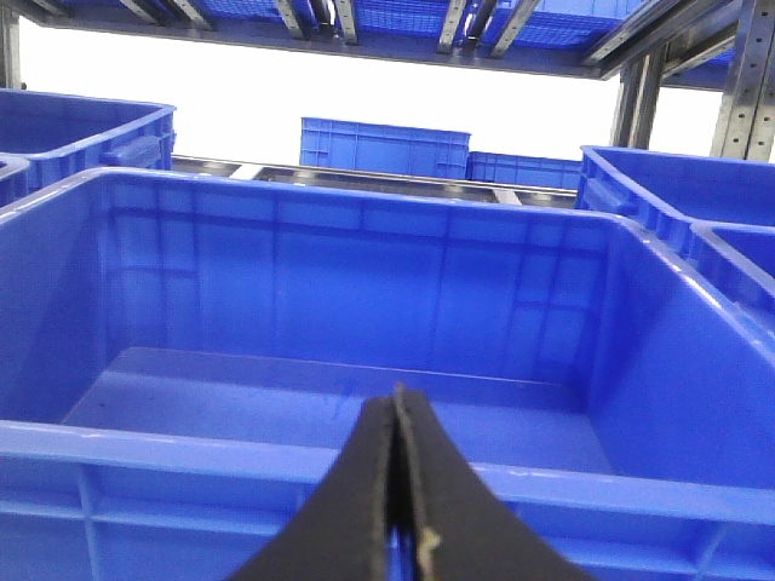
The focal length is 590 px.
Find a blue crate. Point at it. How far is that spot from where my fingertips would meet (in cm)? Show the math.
Where the fingertips would meet: at (399, 440), depth ~ 11.7 cm
Blue crate: at (332, 144), depth ~ 152.1 cm
Ahead = object depth - fingertip depth = 152.1 - 11.7 = 140.4 cm
Right of the fingertips ~ -13.5 cm
Down from the fingertips ~ -36.8 cm
Straight-line distance = sqrt(ahead**2 + right**2 + down**2) = sqrt(140.4**2 + (-13.5)**2 + (-36.8)**2) = 145.8 cm
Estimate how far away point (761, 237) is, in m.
0.473
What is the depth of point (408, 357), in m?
0.527
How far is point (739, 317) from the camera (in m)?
0.316
